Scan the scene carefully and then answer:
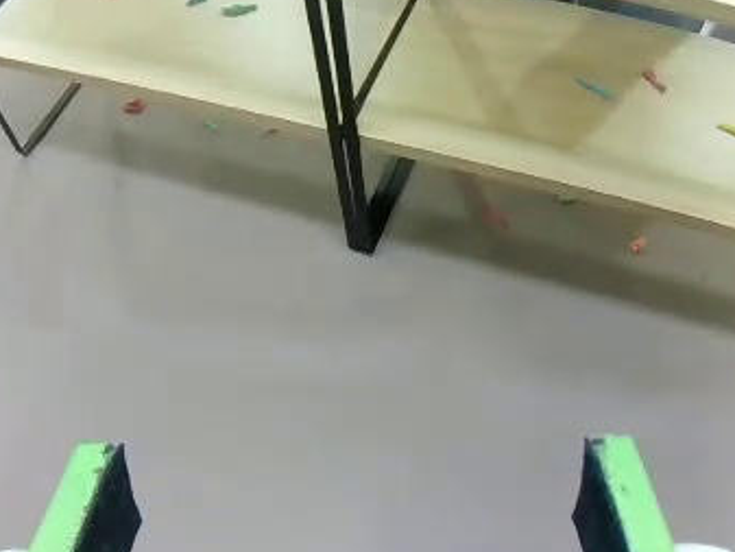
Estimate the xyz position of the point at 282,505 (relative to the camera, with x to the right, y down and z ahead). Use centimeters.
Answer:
(-6.7, 18.3, 60.8)

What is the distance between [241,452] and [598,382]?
30.3cm

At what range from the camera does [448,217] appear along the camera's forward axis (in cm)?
73.3

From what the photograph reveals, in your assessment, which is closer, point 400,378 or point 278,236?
point 400,378

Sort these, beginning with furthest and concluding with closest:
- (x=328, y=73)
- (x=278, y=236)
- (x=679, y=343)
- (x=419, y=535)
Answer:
(x=278, y=236) > (x=679, y=343) > (x=419, y=535) > (x=328, y=73)

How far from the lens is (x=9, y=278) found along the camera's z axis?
29.08 inches

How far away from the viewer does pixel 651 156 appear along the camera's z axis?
1.813 ft

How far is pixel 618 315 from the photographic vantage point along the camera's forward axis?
26.28 inches

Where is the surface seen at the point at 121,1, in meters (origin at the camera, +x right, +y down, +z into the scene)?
(-0.235, -0.262, 0.696)

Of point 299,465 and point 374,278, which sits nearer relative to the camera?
point 299,465

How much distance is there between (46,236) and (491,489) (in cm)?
50.0

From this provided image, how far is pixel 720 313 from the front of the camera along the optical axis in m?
0.66

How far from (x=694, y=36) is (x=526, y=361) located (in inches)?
12.35

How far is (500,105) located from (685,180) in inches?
5.96

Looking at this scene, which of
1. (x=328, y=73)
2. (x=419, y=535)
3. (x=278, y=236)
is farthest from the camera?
(x=278, y=236)

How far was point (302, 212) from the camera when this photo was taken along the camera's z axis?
749 mm

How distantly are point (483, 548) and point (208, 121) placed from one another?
517 mm

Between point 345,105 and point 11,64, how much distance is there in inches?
13.89

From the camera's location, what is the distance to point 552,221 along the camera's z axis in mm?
722

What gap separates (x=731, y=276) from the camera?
2.221ft

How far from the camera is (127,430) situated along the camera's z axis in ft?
2.13

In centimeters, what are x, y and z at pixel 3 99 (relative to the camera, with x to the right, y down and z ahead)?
(-44.4, -21.4, 87.4)
